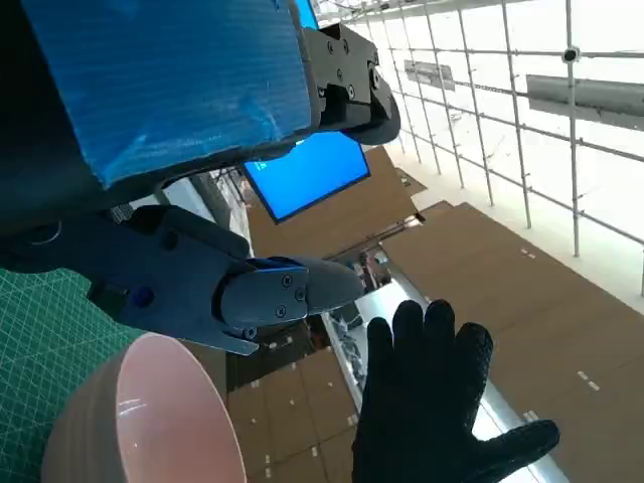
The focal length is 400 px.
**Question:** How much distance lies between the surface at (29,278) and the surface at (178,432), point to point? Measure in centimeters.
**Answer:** around 20 cm

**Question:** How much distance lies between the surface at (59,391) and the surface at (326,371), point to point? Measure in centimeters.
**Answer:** around 233 cm

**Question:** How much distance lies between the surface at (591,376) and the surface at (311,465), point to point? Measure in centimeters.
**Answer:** around 145 cm

